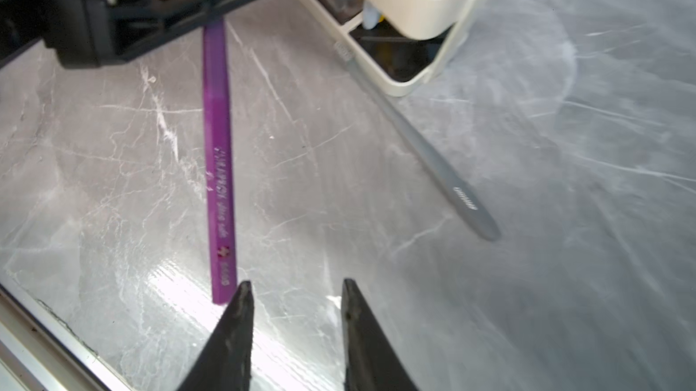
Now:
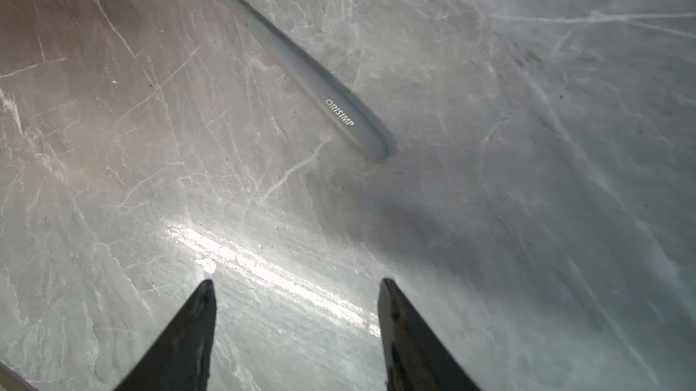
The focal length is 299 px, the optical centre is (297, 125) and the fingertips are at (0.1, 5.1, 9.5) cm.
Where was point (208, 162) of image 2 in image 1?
[347, 216]
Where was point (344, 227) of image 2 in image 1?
[460, 288]
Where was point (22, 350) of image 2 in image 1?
[138, 359]
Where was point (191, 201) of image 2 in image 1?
[329, 245]
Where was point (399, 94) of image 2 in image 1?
[505, 193]
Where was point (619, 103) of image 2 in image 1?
[660, 230]
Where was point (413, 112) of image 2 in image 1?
[515, 209]
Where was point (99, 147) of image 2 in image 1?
[250, 186]
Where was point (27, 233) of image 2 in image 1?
[166, 247]
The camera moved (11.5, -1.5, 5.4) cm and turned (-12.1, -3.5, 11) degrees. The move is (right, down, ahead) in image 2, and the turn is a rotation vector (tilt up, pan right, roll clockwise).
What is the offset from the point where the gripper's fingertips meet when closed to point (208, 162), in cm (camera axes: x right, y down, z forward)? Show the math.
In image 1: (347, 216)
Lens distortion: small
With the camera's turn undone = (347, 216) rotated by (12.1, 3.5, -11) degrees = (374, 139)
Parallax in x = 374 - 208 = 166 px
Pixels from centre = 374 - 297 = 77 px
Depth = (focal length × move right - pixels from centre × move ahead) / parallax = (299 × 11.5 - 77 × 5.4) / 166 = (3438.5 - 415.8) / 166 = 3022.7 / 166 = 18.2 cm
Right of the camera ≈ -5.4 cm
Down from the camera ≈ 2.1 cm
From the fingertips = (right, down, depth) - fingertips = (-5.4, 2.1, 18.2) - (0.1, 5.1, 9.5) = (-5.5, -3.0, 8.7) cm
Would the fingertips close on that exact spot? no
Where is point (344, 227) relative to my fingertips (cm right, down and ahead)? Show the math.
In image 1: (460, 288)
Lens distortion: small
With the camera's turn undone = (460, 288) rotated by (12.1, 3.5, -11) degrees = (492, 185)
Parallax in x = 492 - 344 = 148 px
Pixels from centre = 492 - 297 = 195 px
Depth = (focal length × move right - pixels from centre × move ahead) / parallax = (299 × 11.5 - 195 × 5.4) / 148 = (3438.5 - 1053) / 148 = 2385.5 / 148 = 16.1 cm
Right of the camera ≈ 2.6 cm
Down from the camera ≈ 5.1 cm
From the fingertips = (right, down, depth) - fingertips = (2.6, 5.1, 16.1) - (0.1, 5.1, 9.5) = (2.5, 0.0, 6.6) cm
Would the fingertips close on that exact spot? no
